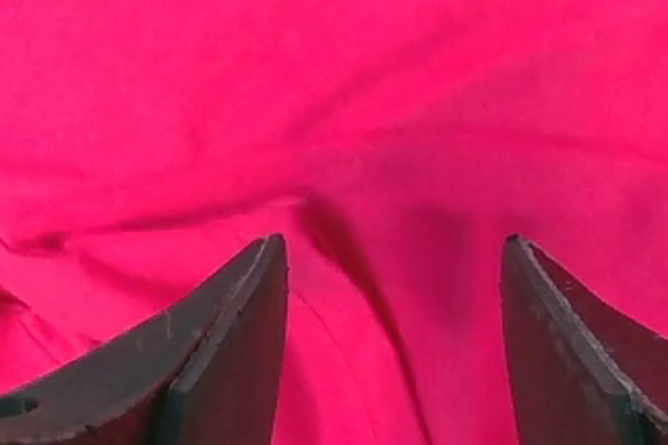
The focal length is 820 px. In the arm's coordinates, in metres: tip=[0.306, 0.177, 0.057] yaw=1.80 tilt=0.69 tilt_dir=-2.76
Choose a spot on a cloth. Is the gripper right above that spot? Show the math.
Cloth: pixel (32, 77)
Where the gripper would land: (412, 213)
Gap right in the picture ≈ -0.089 m
Gap up in the picture ≈ 0.029 m
Picture right, in the arm's axes = (cos(yaw), sin(yaw)) = (cos(1.80), sin(1.80)) = (-0.227, 0.974)
Picture up, in the arm's axes = (-sin(yaw), cos(yaw)) = (-0.974, -0.227)
Move = gap right × picture right + gap up × picture up = -0.089 × (-0.227, 0.974) + 0.029 × (-0.974, -0.227) = (-0.008, -0.093) m
Goal = tip + move = (0.306, 0.177) + (-0.008, -0.093) = (0.298, 0.084) m
Distance to move = √((-0.008)² + (-0.093)²) = 0.093 m
Lined up (within 0.02 m)? 0.093 ≥ 0.02, so no
